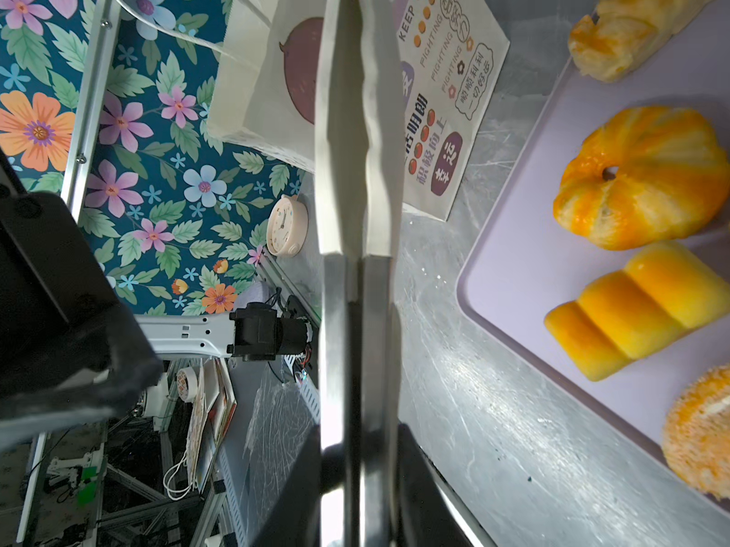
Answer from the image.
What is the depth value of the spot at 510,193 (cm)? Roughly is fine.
The depth is 34 centimetres.
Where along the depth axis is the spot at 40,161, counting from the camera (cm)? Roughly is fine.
The spot at 40,161 sits about 52 centimetres away.
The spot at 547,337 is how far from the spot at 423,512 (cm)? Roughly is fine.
I get 28 centimetres.
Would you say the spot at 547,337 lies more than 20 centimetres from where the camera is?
Yes
